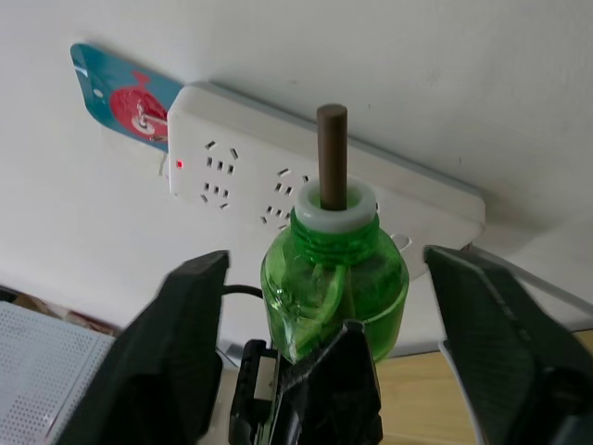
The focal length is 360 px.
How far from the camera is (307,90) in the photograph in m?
0.18

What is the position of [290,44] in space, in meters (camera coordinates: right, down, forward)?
(-0.002, -0.081, 0.161)

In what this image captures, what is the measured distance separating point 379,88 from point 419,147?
0.04m

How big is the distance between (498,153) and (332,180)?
0.12 meters

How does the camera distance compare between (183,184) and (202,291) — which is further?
(183,184)

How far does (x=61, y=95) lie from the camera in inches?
9.24

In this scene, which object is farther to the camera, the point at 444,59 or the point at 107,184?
the point at 107,184

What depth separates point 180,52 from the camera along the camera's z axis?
18.3 centimetres

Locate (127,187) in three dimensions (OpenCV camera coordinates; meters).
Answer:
(-0.144, -0.032, 0.311)

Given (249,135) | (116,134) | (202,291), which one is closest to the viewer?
(202,291)

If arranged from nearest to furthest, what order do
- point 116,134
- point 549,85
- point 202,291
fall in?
1. point 202,291
2. point 549,85
3. point 116,134

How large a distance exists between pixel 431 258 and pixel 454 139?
10.0 cm

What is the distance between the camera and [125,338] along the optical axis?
0.07 meters

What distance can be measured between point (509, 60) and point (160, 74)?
0.17 m

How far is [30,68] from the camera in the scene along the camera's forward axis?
0.727 feet

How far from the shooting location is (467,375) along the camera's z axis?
81 mm

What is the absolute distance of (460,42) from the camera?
136mm

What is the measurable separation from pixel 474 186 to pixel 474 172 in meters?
0.01

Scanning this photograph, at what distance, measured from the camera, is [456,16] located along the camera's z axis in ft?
0.42

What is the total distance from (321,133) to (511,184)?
5.85 inches

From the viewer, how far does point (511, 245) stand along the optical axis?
22.2 centimetres

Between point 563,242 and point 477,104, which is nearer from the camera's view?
point 477,104

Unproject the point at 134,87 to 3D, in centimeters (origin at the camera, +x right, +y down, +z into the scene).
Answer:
(-9.3, -8.0, 20.9)
